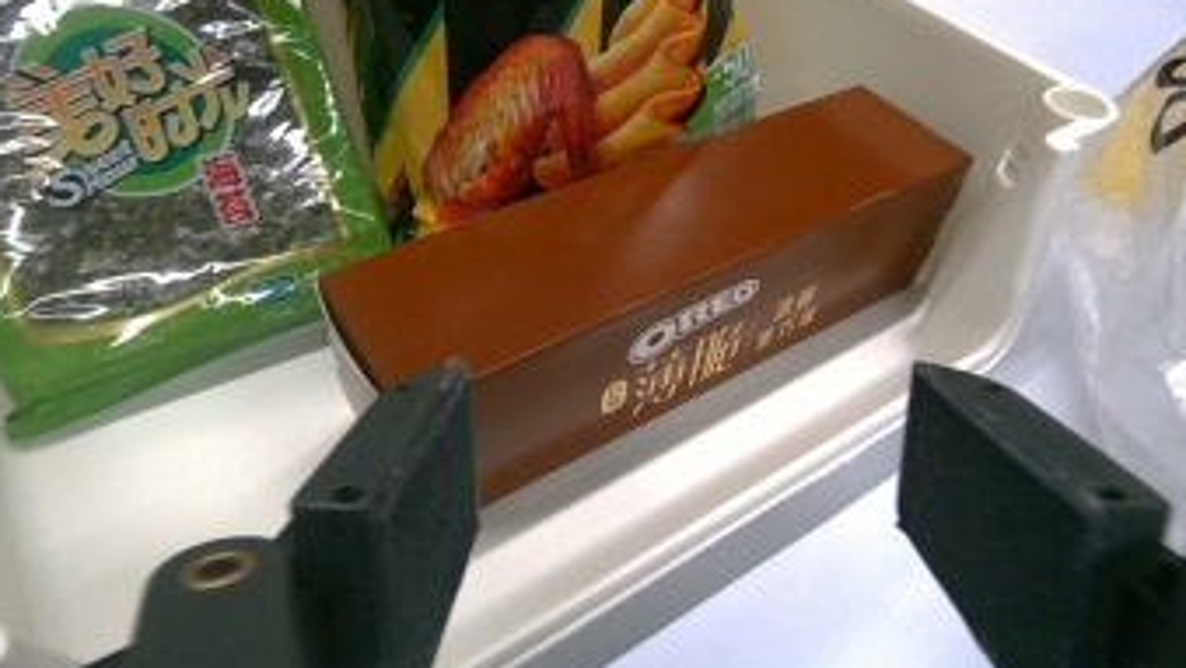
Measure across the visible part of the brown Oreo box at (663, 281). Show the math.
Real size ≈ 6.7 cm
Opposite edges: (621, 167), (704, 390)
Size in pixels = √((704 − 621)² + (390 − 167)²) = 238 px
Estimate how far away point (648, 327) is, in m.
0.184
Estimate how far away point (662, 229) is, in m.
0.193
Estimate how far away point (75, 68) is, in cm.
19.5
